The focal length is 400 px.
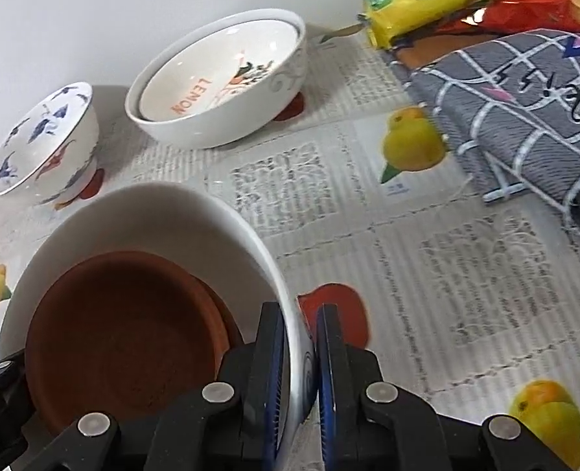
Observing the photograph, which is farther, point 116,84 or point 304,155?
point 116,84

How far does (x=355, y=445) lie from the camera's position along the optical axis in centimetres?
6.9

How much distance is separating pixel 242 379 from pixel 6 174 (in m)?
0.488

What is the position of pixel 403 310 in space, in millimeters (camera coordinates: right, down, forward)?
(69, 46, 235)

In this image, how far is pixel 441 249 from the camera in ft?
0.816

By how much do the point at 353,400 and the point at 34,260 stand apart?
0.126 m

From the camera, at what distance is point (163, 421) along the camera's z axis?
0.071 metres

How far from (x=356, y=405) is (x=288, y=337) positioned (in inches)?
0.87

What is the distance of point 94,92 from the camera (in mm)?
464

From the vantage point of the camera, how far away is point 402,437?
0.065m

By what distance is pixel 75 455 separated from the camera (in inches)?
2.32

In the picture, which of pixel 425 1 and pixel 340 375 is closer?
pixel 340 375

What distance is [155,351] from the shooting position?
0.124 metres

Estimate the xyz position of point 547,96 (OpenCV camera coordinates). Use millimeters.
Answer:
(196, -103, 245)

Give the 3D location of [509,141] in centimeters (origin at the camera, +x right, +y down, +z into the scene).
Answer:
(13.1, -5.5, 20.8)

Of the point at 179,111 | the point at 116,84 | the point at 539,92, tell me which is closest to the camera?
the point at 539,92

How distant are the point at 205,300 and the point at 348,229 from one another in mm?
180

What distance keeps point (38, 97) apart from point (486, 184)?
1.785 feet

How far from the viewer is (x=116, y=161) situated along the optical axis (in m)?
0.435

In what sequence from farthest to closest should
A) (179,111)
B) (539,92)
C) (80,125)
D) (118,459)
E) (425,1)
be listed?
(179,111)
(80,125)
(425,1)
(539,92)
(118,459)

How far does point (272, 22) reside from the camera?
0.386 meters

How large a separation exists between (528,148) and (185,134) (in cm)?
26.6

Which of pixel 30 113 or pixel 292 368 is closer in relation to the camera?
pixel 292 368
